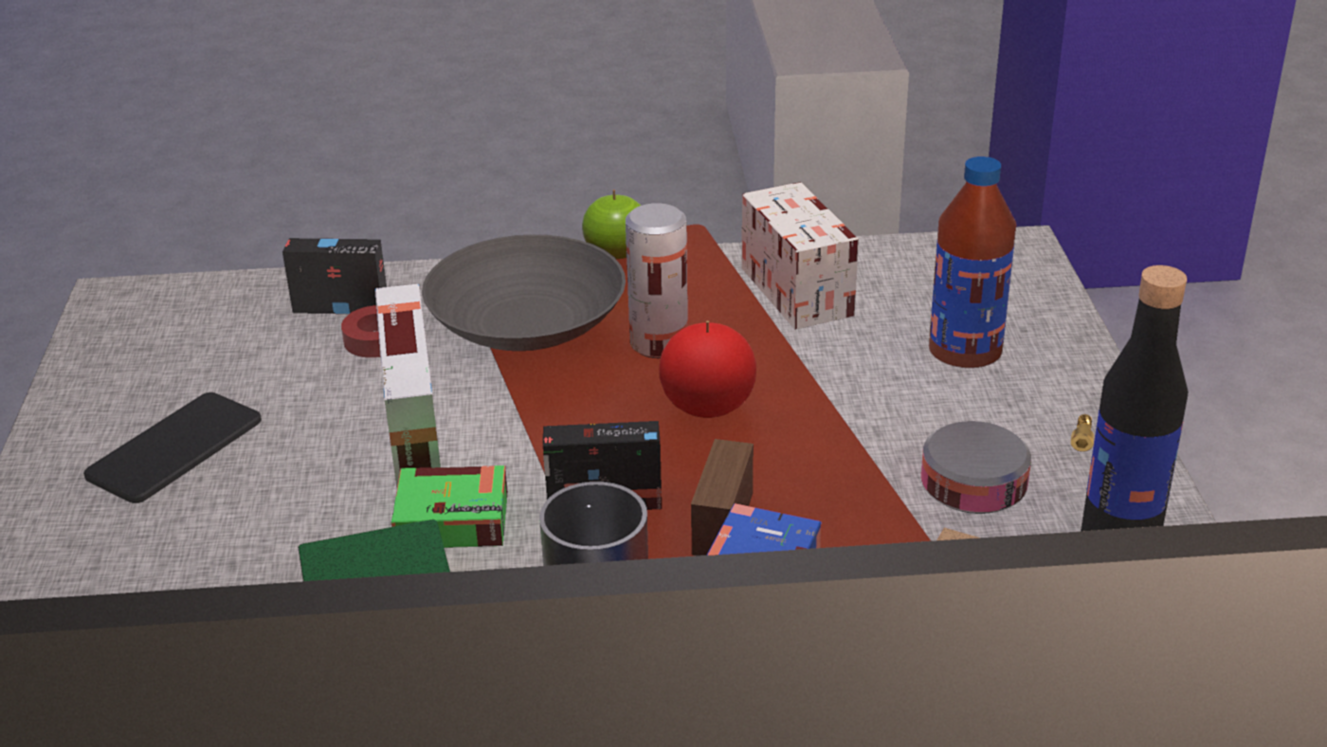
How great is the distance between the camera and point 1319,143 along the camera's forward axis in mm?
3748

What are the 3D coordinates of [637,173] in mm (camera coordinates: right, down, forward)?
(-58, -445, 3693)

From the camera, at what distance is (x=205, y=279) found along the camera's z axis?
5.359 feet

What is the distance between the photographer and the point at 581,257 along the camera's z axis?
1.59 meters

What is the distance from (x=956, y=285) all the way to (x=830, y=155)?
5.669 feet

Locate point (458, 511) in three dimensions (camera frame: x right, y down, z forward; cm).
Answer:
(-15.8, 10.6, 127.2)

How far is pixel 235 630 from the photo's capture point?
63.6 cm

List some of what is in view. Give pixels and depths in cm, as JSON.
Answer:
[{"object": "can", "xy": [656, 276], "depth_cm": 144.2}, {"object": "bottle", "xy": [1140, 414], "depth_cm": 117.7}]

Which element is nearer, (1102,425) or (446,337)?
(1102,425)

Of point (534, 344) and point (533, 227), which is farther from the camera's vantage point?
point (533, 227)

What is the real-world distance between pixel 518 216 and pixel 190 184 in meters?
0.77

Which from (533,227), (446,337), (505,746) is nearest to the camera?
(505,746)

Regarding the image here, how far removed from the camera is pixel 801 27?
127.03 inches

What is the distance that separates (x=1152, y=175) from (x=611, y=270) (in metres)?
1.85

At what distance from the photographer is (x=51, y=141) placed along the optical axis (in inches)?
153.38

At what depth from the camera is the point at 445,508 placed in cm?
127.5

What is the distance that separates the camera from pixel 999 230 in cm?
140.4

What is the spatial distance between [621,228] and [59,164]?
8.496 ft
